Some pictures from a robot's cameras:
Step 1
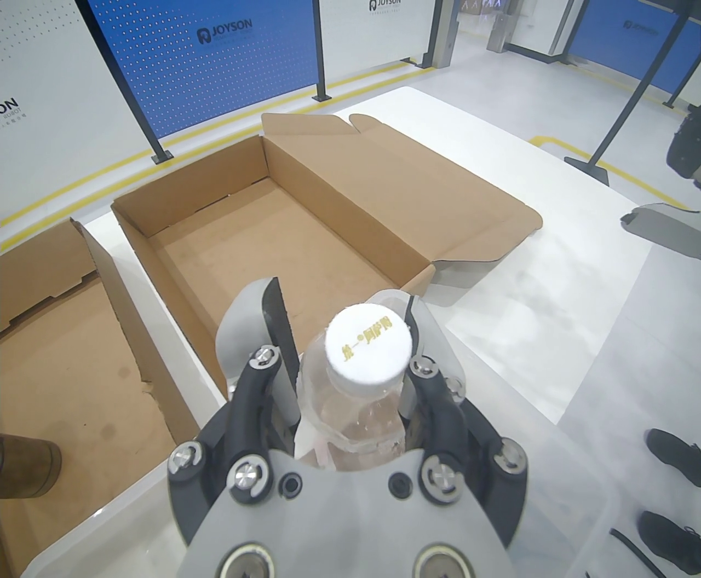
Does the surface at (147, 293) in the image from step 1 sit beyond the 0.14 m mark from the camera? yes
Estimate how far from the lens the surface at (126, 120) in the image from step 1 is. It's about 1.62 m away.
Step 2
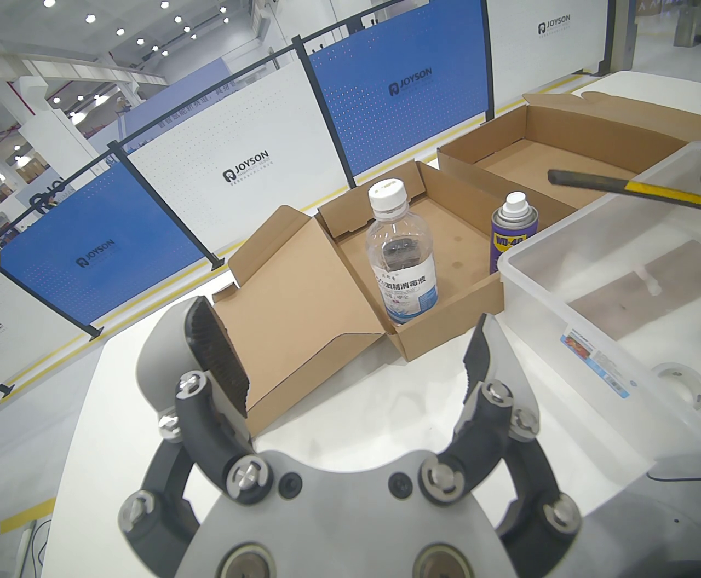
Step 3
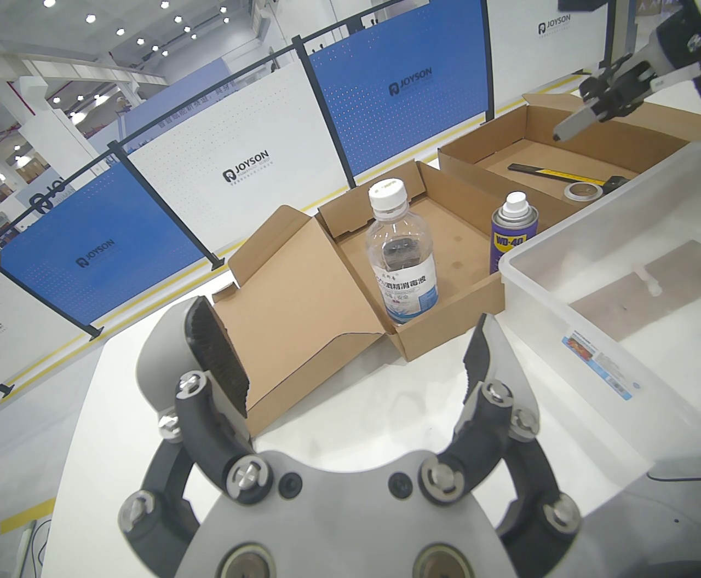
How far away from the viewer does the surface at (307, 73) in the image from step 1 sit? The surface at (307, 73) in the image from step 1 sits about 2.17 m away.
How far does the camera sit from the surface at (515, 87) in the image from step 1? The surface at (515, 87) in the image from step 1 sits about 2.45 m away.
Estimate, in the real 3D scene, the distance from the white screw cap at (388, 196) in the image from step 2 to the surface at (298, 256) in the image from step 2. They're about 0.26 m apart.
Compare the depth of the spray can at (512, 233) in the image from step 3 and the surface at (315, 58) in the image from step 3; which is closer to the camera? The spray can at (512, 233) in the image from step 3 is in front.
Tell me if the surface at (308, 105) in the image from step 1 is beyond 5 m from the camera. no
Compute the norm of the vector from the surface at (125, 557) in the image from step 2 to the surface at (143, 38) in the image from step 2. Around 4.52 m.
